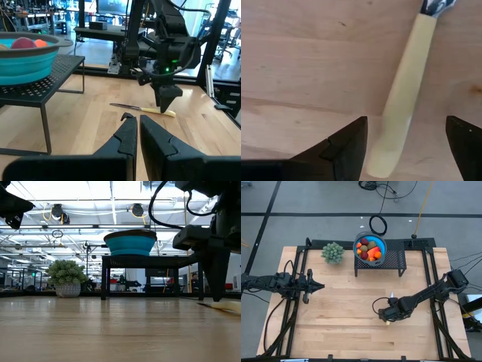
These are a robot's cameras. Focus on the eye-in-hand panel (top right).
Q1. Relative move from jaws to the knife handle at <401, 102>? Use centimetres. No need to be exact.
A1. 0 centimetres to the left, 1 centimetre up and 1 centimetre forward

